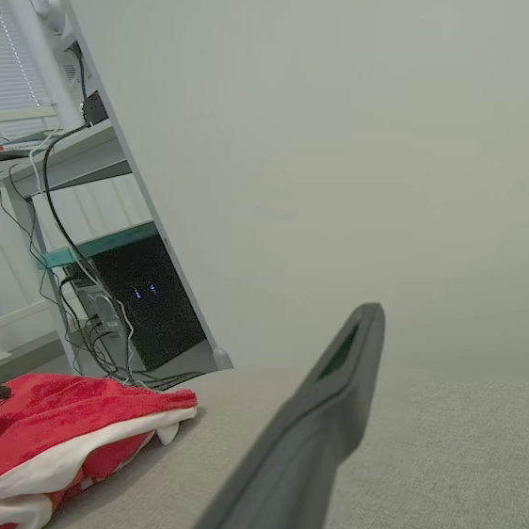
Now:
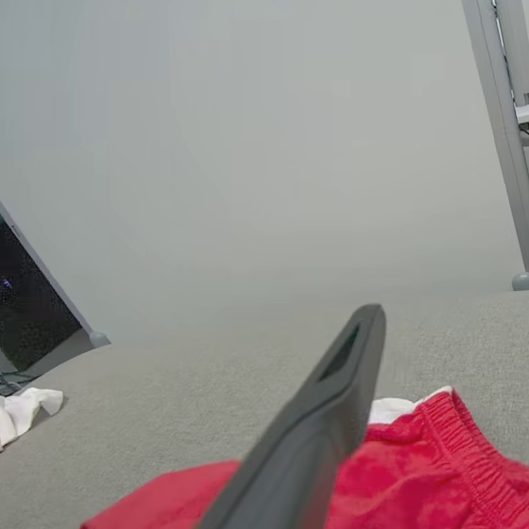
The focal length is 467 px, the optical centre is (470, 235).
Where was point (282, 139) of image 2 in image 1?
[425, 176]
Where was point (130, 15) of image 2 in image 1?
[296, 46]
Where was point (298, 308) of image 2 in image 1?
[414, 355]
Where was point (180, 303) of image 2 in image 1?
[299, 332]
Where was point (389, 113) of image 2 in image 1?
out of view
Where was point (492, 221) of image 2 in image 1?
out of view
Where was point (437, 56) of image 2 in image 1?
out of view
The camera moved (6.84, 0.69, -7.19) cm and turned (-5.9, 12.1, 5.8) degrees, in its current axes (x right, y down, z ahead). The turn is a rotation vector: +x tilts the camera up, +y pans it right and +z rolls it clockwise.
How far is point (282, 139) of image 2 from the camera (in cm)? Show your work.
In image 1: (425, 176)
Lens distortion: small
Without the rotation = (425, 176) rotated by (5.9, -12.1, -5.8) degrees = (311, 133)
Disparity in x = 311 - 282 = 29 px
Pixels from centre = 311 - 470 = -159 px
Depth = (focal length * move right - pixels from centre * move ahead) / disparity = (467 * 6.84 - (-159) * (-7.19)) / 29 = (3194.28 - 1143.21) / 29 = 2051.07 / 29 = 70.7 cm
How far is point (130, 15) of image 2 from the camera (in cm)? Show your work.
In image 1: (296, 46)
Lens distortion: too large to triangulate
Estimated depth ≈ 64.6 cm
